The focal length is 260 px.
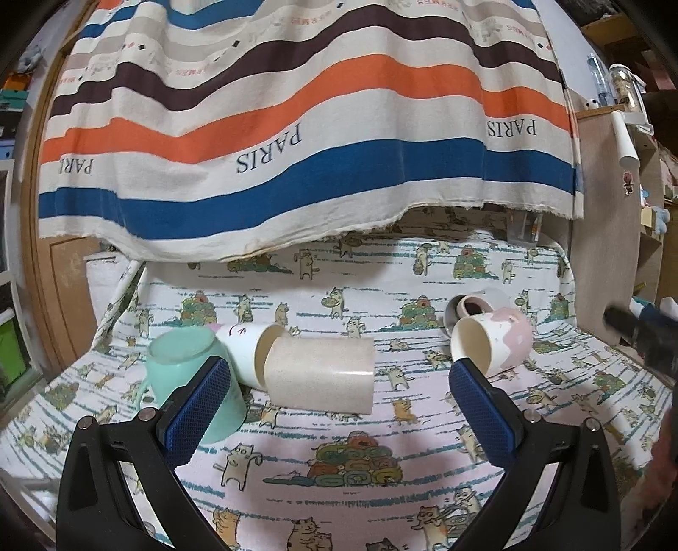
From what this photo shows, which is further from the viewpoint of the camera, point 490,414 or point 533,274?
point 533,274

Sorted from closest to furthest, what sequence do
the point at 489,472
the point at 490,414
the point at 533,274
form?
the point at 490,414, the point at 489,472, the point at 533,274

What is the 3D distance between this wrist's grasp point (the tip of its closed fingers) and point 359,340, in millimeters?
124

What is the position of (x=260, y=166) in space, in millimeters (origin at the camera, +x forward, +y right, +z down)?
(348, -114, -173)

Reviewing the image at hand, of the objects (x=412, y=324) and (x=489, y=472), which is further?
(x=412, y=324)

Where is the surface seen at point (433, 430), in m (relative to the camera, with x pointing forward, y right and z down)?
(0.211, 0.093, 0.143)

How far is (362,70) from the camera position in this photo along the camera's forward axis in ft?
0.879

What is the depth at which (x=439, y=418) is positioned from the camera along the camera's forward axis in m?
0.226

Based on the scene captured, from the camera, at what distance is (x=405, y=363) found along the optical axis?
0.335 m

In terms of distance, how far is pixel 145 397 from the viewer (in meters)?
0.232

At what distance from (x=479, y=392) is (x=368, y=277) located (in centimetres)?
35.6

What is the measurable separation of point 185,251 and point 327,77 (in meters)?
0.322

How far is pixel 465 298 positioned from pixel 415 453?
0.715ft

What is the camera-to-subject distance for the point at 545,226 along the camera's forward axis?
49.8cm

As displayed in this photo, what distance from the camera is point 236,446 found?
0.190m

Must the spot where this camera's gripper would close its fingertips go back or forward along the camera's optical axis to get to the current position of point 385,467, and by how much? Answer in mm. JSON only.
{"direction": "forward", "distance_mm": 44}

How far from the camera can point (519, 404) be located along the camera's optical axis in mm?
221

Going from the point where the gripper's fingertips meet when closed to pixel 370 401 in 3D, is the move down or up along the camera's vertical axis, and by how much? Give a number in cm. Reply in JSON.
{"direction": "down", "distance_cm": 7.4}

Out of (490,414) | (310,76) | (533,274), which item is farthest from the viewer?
(533,274)

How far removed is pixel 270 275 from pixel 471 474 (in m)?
0.391

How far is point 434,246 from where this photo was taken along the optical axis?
16.77 inches

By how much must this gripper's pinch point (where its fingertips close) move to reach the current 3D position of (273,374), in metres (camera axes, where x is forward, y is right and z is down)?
(0.096, -0.059, 0.049)

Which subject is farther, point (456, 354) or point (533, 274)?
point (533, 274)

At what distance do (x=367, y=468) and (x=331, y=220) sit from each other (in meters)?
0.272

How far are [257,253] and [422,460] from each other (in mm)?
307

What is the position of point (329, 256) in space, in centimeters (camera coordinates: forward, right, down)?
(42.0, -1.3, -4.3)

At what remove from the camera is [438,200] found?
1.234 ft
